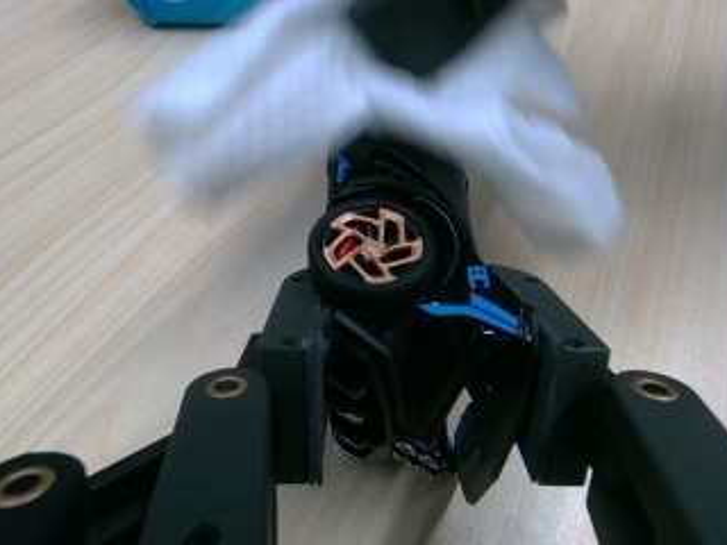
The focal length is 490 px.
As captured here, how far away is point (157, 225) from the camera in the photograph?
173 mm

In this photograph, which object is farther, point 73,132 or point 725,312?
point 73,132

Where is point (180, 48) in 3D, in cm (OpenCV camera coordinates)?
(-9.1, -11.2, 24.6)

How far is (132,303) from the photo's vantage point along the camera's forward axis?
0.504ft

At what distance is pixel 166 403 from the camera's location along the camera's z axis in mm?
134

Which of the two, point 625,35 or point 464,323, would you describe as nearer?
point 464,323

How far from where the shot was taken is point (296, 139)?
9.4cm

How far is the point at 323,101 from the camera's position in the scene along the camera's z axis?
0.092 meters

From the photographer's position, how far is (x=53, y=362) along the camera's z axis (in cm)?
14.1

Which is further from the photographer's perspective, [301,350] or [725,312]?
[725,312]

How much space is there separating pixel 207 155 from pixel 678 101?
0.226m

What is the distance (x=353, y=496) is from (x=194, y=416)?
7.3cm

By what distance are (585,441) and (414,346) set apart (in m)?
0.027

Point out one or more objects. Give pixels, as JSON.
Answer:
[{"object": "black toy car", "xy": [396, 282]}]

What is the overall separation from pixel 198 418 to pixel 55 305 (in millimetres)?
119

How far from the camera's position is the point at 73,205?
7.04 inches

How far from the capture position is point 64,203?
0.589 ft

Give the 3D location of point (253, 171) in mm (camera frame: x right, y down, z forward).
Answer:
(-21, -20, 96)
